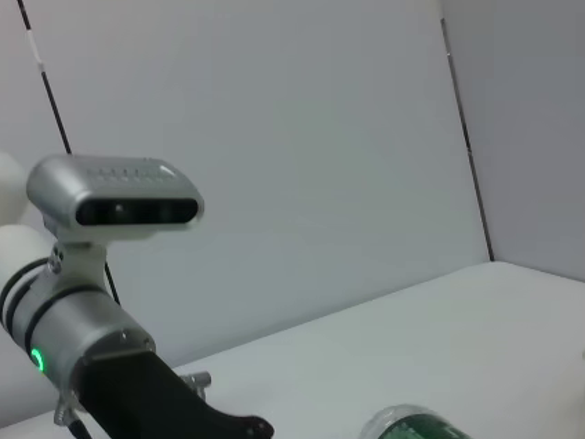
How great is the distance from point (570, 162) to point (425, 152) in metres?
0.175

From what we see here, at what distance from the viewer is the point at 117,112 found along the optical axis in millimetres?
791

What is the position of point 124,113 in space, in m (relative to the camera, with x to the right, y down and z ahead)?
(-0.158, -0.099, 0.793)

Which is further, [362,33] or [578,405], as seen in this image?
[362,33]

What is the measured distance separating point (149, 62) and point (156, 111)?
0.045 metres

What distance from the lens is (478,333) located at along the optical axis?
72.0cm

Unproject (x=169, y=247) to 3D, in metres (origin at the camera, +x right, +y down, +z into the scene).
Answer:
(-0.122, 0.028, 0.825)

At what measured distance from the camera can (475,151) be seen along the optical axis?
2.908ft

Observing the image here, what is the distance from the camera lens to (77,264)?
1.540 ft

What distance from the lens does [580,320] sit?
0.691m

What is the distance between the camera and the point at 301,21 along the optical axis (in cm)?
82.5

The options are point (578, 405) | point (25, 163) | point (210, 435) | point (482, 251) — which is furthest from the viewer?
point (482, 251)

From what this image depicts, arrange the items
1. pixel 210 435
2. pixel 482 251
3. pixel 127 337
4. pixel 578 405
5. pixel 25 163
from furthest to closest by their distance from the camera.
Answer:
pixel 482 251
pixel 25 163
pixel 578 405
pixel 127 337
pixel 210 435

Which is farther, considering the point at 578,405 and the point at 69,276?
the point at 578,405

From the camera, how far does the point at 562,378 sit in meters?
0.594

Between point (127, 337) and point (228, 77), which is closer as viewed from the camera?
point (127, 337)

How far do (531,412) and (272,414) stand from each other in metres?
0.202

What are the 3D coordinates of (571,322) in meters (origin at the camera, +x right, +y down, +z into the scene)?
(0.230, 0.085, 0.692)

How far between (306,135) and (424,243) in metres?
0.176

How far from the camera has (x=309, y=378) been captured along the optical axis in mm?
711

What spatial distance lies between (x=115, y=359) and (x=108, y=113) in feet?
1.323

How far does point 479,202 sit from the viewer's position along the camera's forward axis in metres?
0.905

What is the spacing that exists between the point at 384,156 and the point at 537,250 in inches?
7.07
